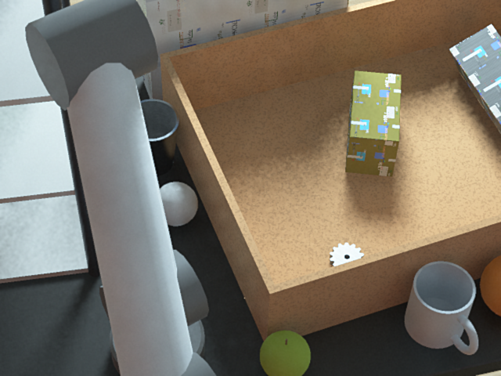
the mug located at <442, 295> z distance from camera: 1.37 m
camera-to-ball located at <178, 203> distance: 1.40 m
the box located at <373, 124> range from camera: 1.45 m
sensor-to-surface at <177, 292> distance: 0.97 m
